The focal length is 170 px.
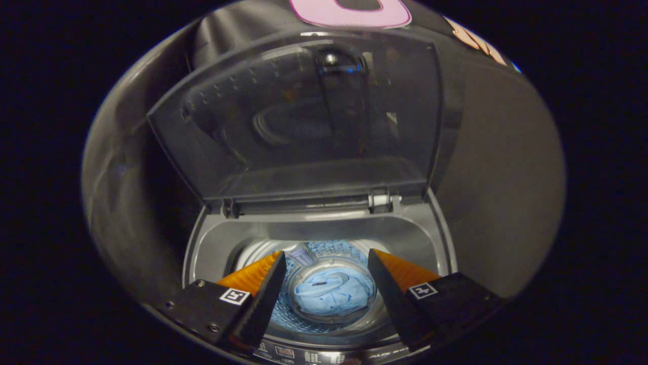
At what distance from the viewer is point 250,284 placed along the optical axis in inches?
3.37

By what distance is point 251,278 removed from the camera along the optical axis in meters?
0.093

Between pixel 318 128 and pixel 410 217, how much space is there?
0.537 feet

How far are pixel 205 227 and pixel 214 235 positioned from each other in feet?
0.135

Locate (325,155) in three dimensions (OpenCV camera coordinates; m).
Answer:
(-0.004, -0.048, 0.203)

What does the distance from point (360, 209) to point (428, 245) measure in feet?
0.318

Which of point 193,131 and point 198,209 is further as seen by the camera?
point 198,209

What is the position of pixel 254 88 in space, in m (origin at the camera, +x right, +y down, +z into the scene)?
(-0.083, -0.129, 0.140)

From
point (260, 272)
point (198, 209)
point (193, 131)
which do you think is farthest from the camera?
point (198, 209)

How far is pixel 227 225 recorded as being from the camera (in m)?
0.210

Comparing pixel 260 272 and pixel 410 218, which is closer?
pixel 260 272

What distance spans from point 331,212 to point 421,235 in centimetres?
11.4

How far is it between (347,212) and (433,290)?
14.6 centimetres

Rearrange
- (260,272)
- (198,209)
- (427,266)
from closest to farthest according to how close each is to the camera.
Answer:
(260,272) < (427,266) < (198,209)

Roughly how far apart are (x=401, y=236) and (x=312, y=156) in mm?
159

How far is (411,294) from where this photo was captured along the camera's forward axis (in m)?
0.065

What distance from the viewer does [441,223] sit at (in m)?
0.162

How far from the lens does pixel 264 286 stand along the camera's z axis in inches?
3.39

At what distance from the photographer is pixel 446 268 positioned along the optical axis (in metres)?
0.124

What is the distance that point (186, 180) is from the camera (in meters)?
0.239

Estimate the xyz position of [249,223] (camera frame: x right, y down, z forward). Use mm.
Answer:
(-109, 55, 206)

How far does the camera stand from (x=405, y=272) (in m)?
0.096
